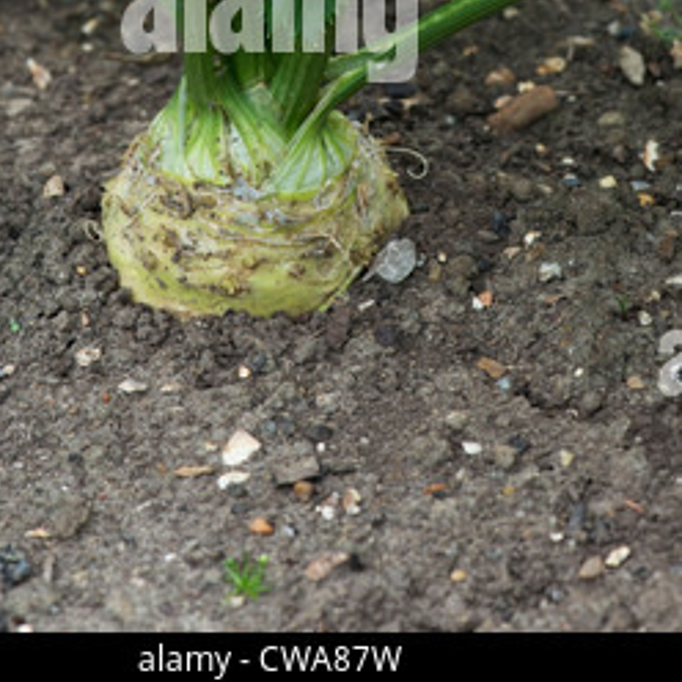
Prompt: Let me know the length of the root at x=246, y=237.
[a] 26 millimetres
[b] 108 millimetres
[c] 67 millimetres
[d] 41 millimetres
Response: [b]

